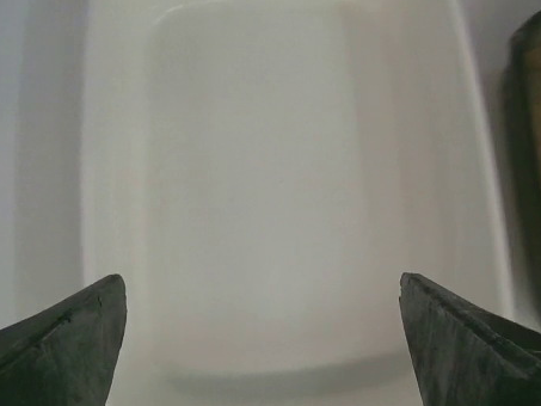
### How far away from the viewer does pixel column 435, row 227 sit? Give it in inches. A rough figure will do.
18 in

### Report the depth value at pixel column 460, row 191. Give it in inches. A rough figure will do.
16 in

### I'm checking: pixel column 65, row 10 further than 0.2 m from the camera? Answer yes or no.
yes

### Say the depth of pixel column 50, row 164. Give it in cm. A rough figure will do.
46 cm

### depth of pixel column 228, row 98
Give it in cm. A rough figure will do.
48 cm

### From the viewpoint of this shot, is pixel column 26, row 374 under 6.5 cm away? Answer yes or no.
no

